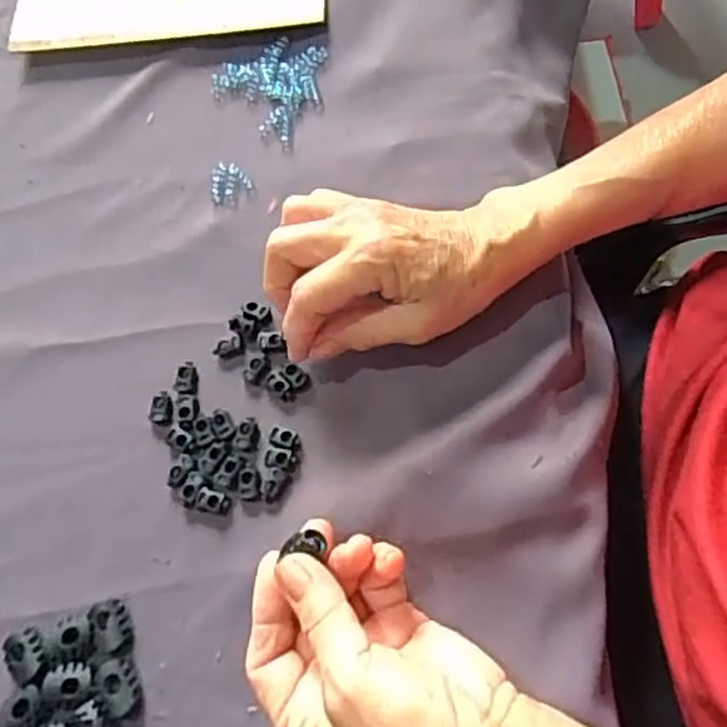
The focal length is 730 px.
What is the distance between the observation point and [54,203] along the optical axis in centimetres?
44.7

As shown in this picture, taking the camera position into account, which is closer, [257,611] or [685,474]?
[257,611]

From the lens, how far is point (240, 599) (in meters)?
0.382

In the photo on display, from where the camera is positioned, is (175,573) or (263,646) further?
(175,573)

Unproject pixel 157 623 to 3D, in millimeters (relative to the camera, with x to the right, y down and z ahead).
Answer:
(-91, 110, 385)

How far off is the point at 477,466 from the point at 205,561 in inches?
5.38

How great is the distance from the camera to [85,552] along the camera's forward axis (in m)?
0.398

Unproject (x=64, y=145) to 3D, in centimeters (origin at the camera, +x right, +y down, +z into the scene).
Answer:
(-18.8, -14.2, 45.9)

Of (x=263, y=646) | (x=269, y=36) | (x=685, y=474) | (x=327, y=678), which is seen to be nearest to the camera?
(x=327, y=678)

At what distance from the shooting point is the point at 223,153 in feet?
1.442

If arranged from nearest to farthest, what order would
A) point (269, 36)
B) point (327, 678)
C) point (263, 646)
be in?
point (327, 678) < point (263, 646) < point (269, 36)

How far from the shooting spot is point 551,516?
0.363 m

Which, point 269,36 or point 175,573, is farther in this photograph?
point 269,36

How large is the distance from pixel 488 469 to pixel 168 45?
0.330m

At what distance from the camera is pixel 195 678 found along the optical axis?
0.378 meters

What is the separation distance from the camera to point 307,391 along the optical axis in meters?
0.400

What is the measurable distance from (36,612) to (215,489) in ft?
0.310

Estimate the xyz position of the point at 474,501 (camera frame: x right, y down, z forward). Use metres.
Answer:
(0.053, 0.057, 0.360)

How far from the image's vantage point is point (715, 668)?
368mm

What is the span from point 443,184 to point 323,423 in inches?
5.80

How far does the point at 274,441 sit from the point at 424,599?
0.101 metres

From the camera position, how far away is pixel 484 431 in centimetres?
37.0

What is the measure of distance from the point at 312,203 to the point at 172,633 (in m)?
0.208
